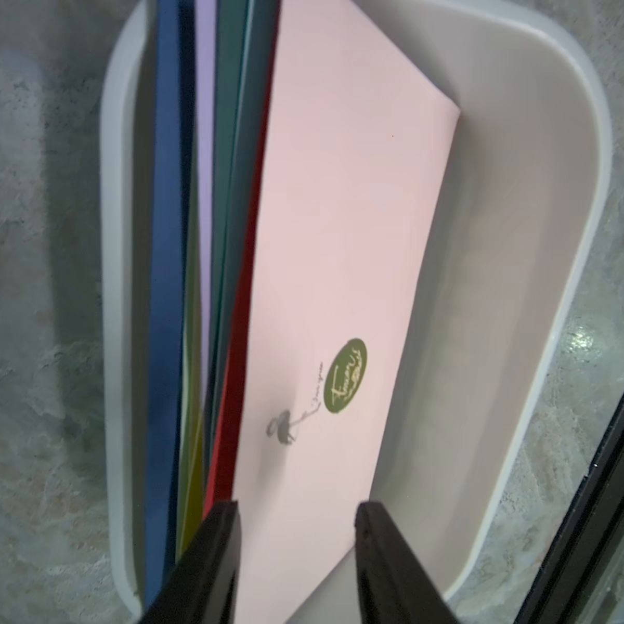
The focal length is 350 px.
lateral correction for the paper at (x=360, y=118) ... right
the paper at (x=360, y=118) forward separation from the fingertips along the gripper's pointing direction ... 6.5 centimeters
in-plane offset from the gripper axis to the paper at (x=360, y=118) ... right: 2.0 centimeters, up: 9.1 centimeters
